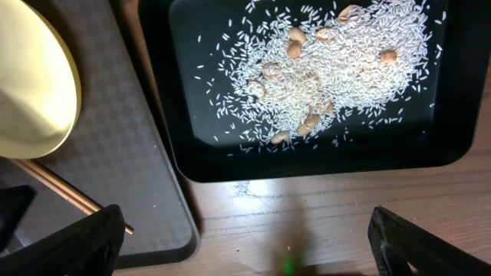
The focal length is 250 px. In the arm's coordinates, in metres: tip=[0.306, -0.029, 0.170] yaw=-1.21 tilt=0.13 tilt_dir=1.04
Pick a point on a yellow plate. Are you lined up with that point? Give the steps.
Yellow plate: pixel (40, 80)
Where the gripper would land: (257, 115)
Offset right in the picture ≈ -0.243 m
Offset up in the picture ≈ 0.034 m
Picture right, in the arm's axes = (cos(yaw), sin(yaw)) = (cos(-1.21), sin(-1.21)) = (0.353, -0.936)
Picture up, in the arm's axes = (-sin(yaw), cos(yaw)) = (0.936, 0.353)
Move = offset right × picture right + offset up × picture up = -0.243 × (0.353, -0.936) + 0.034 × (0.936, 0.353) = (-0.054, 0.239) m
New position = tip + move = (0.306, -0.029) + (-0.054, 0.239) = (0.252, 0.210) m
Length of the move = √((-0.054)² + 0.239²) = 0.245 m
Lined up (within 0.02 m)? 0.245 ≥ 0.02, so no
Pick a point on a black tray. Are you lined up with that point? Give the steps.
Black tray: pixel (423, 142)
Where the gripper would land: (257, 115)
Offset right in the picture ≈ 0.172 m
Offset up in the picture ≈ -0.022 m
Picture right, in the arm's axes = (cos(yaw), sin(yaw)) = (cos(-1.21), sin(-1.21)) = (0.353, -0.936)
Picture up, in the arm's axes = (-sin(yaw), cos(yaw)) = (0.936, 0.353)
Move = offset right × picture right + offset up × picture up = 0.172 × (0.353, -0.936) + (-0.022) × (0.936, 0.353) = (0.040, -0.169) m
New position = tip + move = (0.306, -0.029) + (0.040, -0.169) = (0.346, -0.198) m
Length of the move = √(0.040² + (-0.169)²) = 0.174 m
Lined up (within 0.02 m)? 0.174 ≥ 0.02, so no
